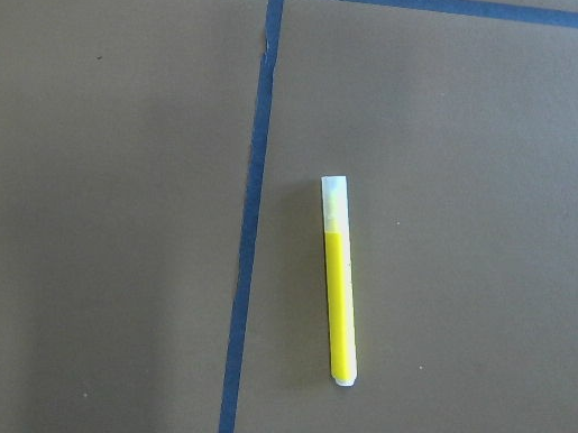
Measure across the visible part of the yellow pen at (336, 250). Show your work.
Actual size ≈ 13.5 cm
Edges: (333, 176), (344, 385)
Size in the image = √((344 − 333)² + (385 − 176)²) = 209 px
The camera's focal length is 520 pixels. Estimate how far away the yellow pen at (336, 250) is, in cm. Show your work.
Distance from the camera = focal length × actual size / size in the image = 520 × 13.5 / 209 = 33.6 cm
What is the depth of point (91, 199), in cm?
33.7
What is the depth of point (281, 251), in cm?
33.8
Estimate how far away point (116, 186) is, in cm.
33.8
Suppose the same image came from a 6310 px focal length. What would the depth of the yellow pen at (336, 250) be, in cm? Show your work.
Distance from the camera = focal length × actual size / size in the image = 6310 × 13.5 / 209 = 407.6 cm
